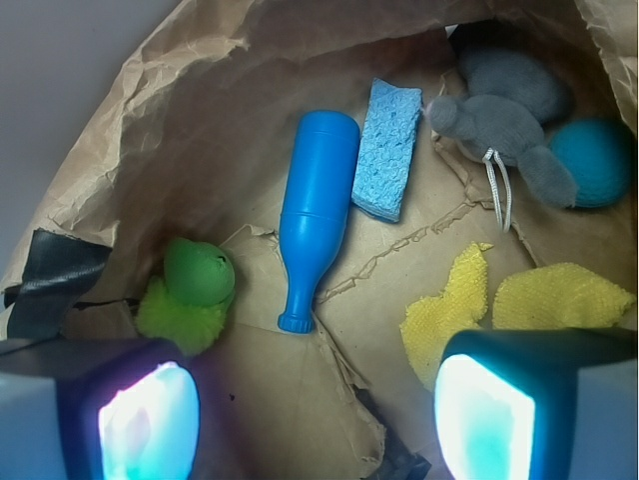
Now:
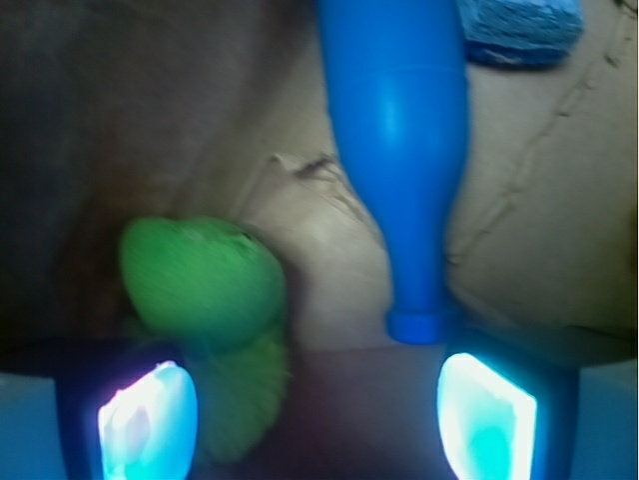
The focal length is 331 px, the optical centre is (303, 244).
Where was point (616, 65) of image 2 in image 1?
[437, 232]
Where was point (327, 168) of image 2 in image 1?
[276, 236]
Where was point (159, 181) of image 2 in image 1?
[193, 213]
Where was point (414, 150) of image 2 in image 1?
[303, 248]
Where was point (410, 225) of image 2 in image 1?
[293, 278]
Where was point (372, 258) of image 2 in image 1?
[283, 286]
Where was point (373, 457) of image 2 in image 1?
[251, 386]
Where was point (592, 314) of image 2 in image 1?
[375, 350]
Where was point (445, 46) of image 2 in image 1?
[334, 207]
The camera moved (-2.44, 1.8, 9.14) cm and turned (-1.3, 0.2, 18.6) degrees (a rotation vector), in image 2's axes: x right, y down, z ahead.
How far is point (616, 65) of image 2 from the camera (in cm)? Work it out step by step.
Match in image 1: (437, 232)
Lens distortion: too large to triangulate
Depth by eye ≈ 7.8 cm
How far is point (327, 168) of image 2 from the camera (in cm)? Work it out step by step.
Match in image 1: (276, 236)
Lens distortion: small
Corrected for the turn = (276, 236) rotated by (1.3, -0.2, -18.6) degrees = (272, 238)
Disparity in y = 238 − 168 = 70 px
Pixels from centre = 238 − 244 = -6 px
Depth = (focal length × move down − pixels from centre × move ahead) / disparity = (331 × 1.8 − (-6) × 9.14) / 70 = (595.8 − (-54.84)) / 70 = 650.64 / 70 = 9.3 cm
